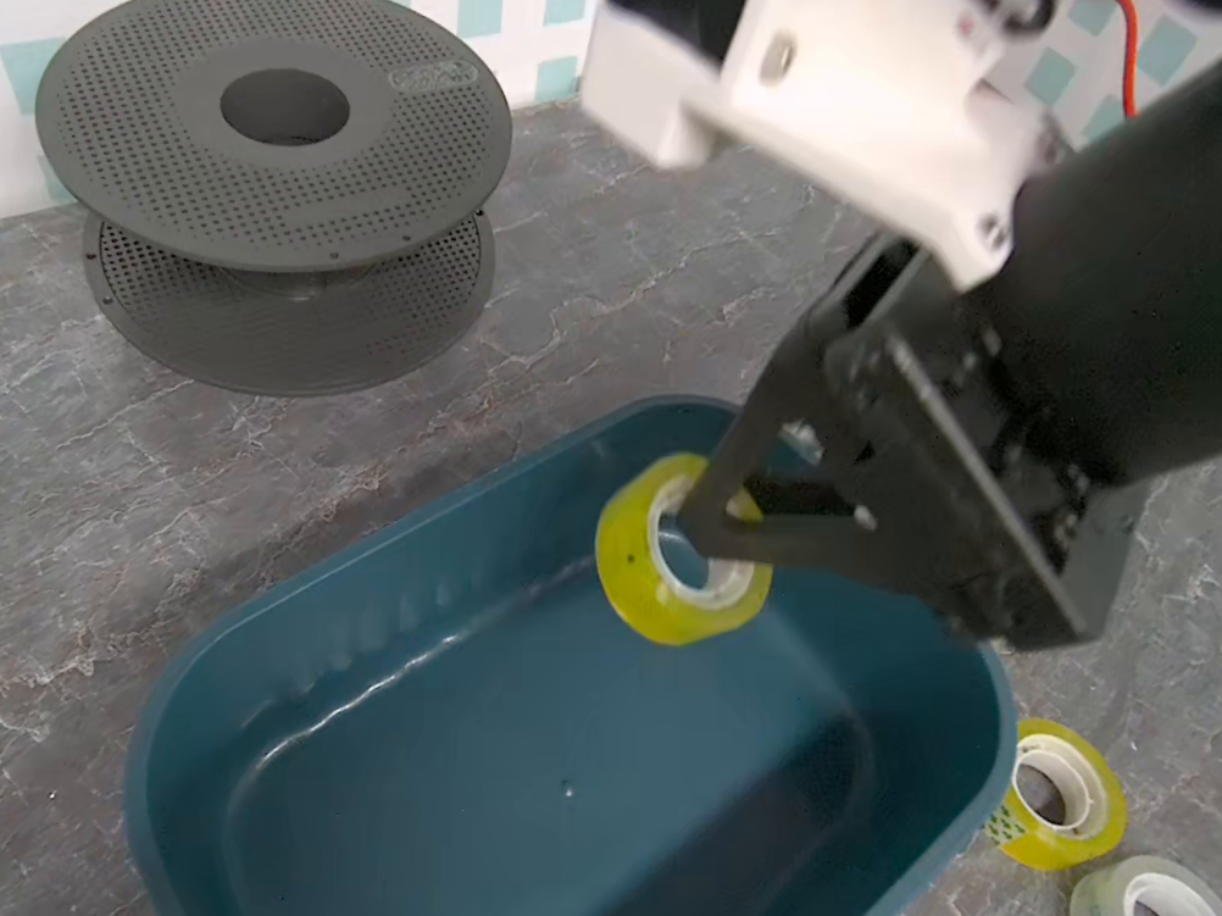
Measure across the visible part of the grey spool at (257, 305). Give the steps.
Real size ≈ 17.6 cm
Endpoints: (101, 305), (483, 305)
Size in the image = 483 - 101 = 382 px
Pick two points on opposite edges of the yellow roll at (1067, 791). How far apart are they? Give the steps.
Real size ≈ 4.9 cm
Endpoints: (1041, 868), (1085, 741)
Size in the image = sqrt((1085 - 1041)^2 + (868 - 741)^2) = 134 px
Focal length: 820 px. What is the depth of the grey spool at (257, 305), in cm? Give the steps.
Depth = focal length * real size / size in the image = 820 * 17.6 / 382 = 37.8 cm
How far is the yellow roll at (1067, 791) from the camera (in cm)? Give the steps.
Depth = focal length * real size / size in the image = 820 * 4.9 / 134 = 30.0 cm
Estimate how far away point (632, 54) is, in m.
0.163
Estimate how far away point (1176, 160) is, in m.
0.123
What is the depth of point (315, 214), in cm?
32.1
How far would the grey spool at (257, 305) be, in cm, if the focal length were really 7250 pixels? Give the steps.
Depth = focal length * real size / size in the image = 7250 * 17.6 / 382 = 334.0 cm
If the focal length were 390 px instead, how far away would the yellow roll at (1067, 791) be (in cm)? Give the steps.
Depth = focal length * real size / size in the image = 390 * 4.9 / 134 = 14.3 cm
